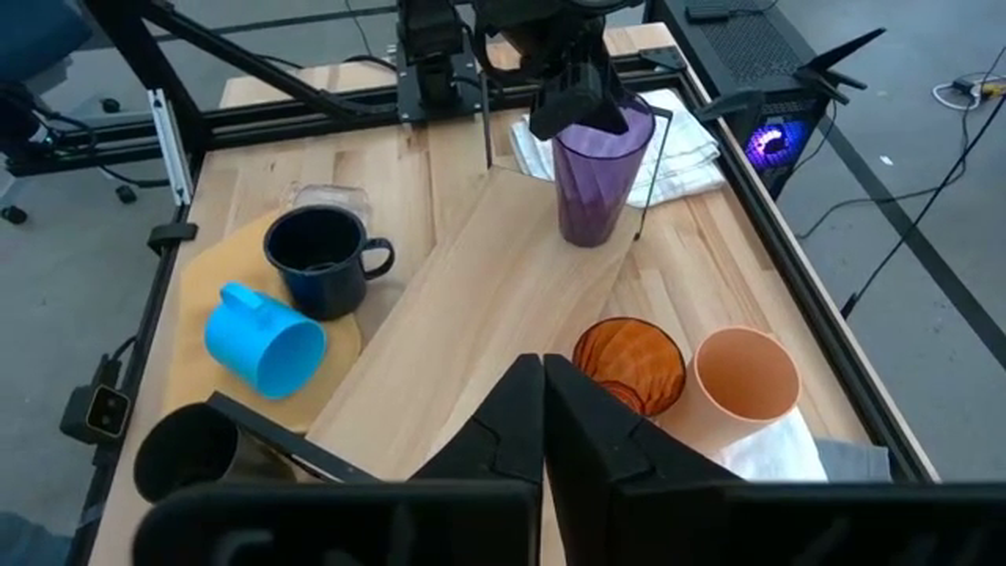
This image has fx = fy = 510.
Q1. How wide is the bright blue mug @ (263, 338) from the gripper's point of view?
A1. Roughly 3.1 in.

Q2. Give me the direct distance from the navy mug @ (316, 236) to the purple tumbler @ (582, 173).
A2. Roughly 11.9 in.

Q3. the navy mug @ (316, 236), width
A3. Roughly 4.7 in.

